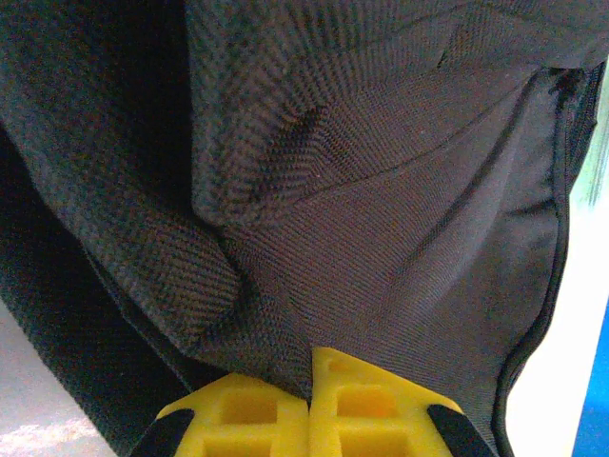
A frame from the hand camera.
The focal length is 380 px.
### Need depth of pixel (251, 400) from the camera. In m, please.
Approximately 0.072 meters

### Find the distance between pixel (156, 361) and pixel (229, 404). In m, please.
Approximately 0.028 meters

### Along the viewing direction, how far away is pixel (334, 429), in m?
Approximately 0.058 meters

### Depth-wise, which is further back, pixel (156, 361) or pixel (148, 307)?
Pixel (156, 361)

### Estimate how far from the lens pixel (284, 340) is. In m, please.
Approximately 0.075 meters

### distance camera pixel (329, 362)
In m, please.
Approximately 0.082 meters

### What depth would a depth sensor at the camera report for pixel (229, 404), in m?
Approximately 0.069 meters

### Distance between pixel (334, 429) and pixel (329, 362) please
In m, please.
Approximately 0.024 meters

